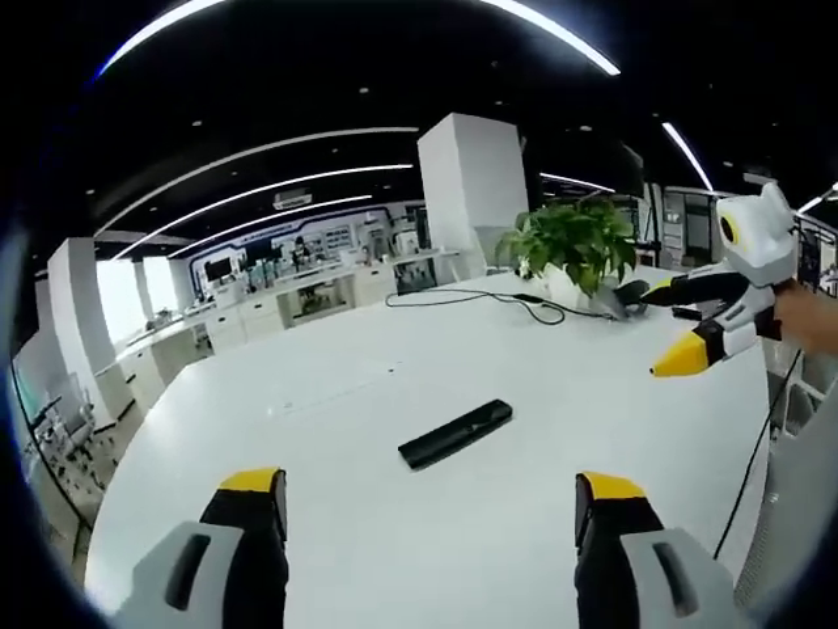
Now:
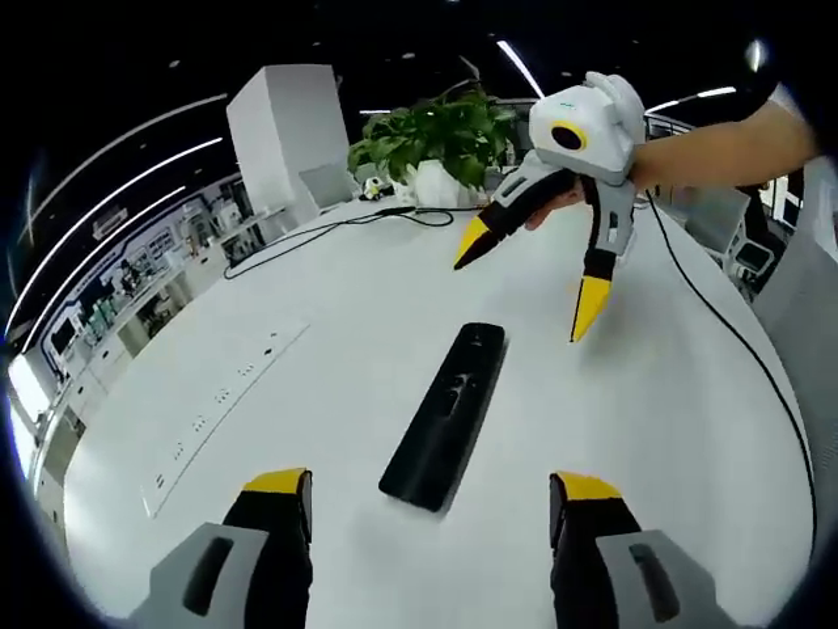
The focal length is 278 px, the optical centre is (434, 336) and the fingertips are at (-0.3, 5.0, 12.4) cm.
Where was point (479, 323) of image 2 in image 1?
[502, 401]
